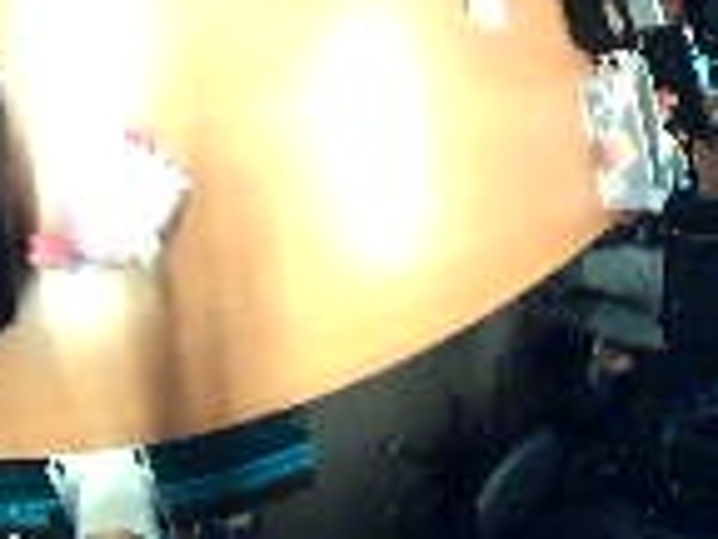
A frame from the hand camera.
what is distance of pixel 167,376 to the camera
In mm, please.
It's 428 mm away.
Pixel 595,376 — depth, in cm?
Somewhere near 174.3 cm.
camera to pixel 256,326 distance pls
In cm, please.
Estimated at 48.4 cm.
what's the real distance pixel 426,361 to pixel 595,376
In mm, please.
Approximately 875 mm.
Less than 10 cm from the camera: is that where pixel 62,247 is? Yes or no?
no
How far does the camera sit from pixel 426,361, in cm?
It's about 181.4 cm away.
